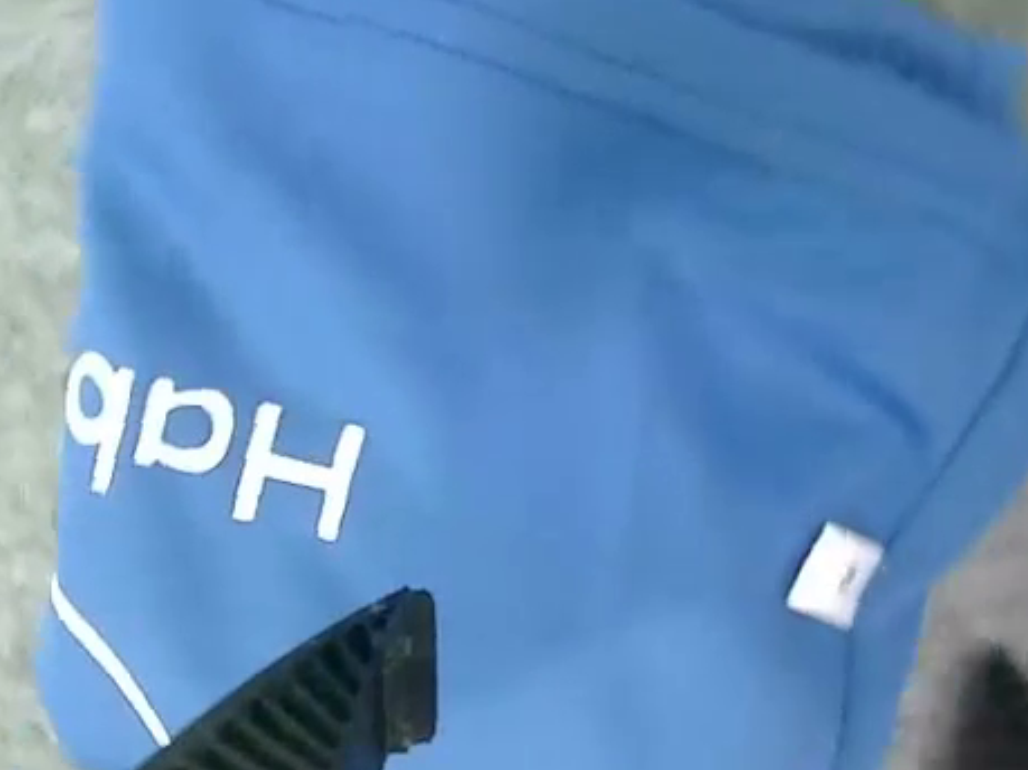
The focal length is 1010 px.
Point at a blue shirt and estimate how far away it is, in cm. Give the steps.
Position in the image: (556, 370)
Endpoints: (83, 274), (1011, 497)
Size in the image = √((1011 - 83)² + (497 - 274)²) = 954 px
True size ≈ 17.1 cm
Distance = focal length · true size / size in the image = 1010 · 17.1 / 954 = 18.1 cm
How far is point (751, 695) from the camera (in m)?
0.197
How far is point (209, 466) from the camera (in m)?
0.189
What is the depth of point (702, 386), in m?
0.180
